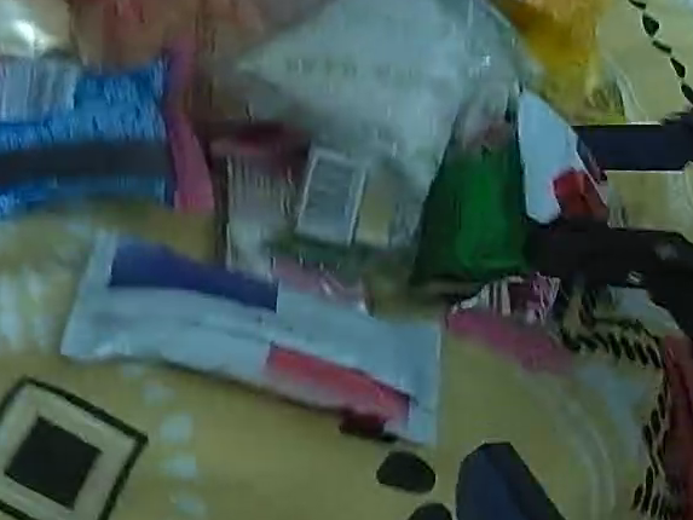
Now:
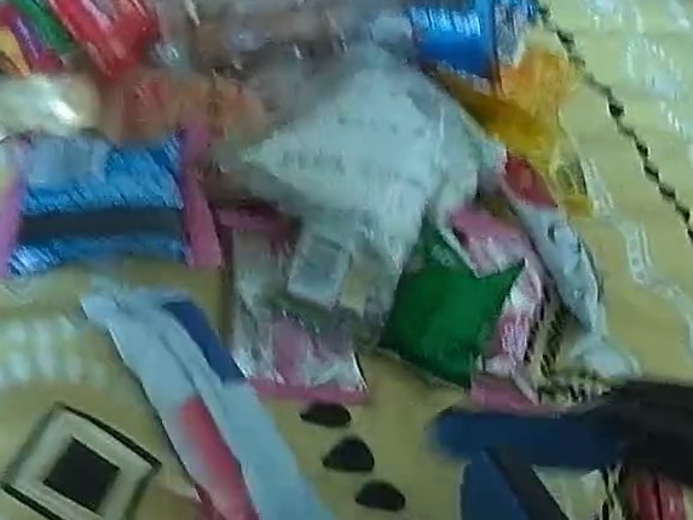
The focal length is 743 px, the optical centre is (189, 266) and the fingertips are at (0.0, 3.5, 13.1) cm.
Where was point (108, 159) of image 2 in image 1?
[81, 86]
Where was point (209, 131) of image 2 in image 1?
[199, 46]
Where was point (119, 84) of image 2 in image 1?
out of view
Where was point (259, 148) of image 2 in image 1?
[259, 55]
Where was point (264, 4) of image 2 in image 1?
out of view
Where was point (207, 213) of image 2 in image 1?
[196, 145]
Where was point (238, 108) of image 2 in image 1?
[233, 19]
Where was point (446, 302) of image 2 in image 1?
[479, 233]
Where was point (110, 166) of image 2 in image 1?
[83, 95]
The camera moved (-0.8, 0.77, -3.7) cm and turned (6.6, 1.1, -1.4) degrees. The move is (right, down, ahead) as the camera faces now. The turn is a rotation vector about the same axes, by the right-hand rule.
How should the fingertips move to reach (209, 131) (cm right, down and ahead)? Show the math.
Same point in image 1: (199, 46)
Lens distortion: small
With the camera's turn undone = (199, 46) rotated by (-6.6, -1.1, 1.4) degrees = (189, 137)
Parallax in x = 189 - 209 = -20 px
Pixels from centre = 189 - 189 = 0 px
Depth = (focal length × move right - pixels from centre × move ahead) / parallax = (743 × (-0.8) - 0 × (-3.7)) / (-20) = (-594.4 - 0) / (-20) = -594.4 / (-20) = 29.7 cm
Right of the camera = (x - centre x) × depth / focal length = (209 - 189) × 29.7 / 743 = 0.8 cm
Down from the camera = (y - centre y) × depth / focal length = (131 - 266) × 29.7 / 743 = -5.4 cm
Offset = (right, down, depth) - fingertips = (0.8, -5.4, 29.7) - (0.0, 3.5, 13.1) = (0.8, -8.9, 16.6) cm
Is that point where the fingertips would close? no
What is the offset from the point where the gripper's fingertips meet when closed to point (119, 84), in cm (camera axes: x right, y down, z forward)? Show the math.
Same point in image 1: out of view, so can't triangulate
Depth by eye ≈ 30.0 cm
Right of the camera ≈ -2.9 cm
Down from the camera ≈ -7.5 cm
Offset = (right, down, depth) - fingertips = (-2.9, -7.5, 30.0) - (0.0, 3.5, 13.1) = (-2.9, -11.0, 16.9) cm
Is that point where the fingertips would close? no
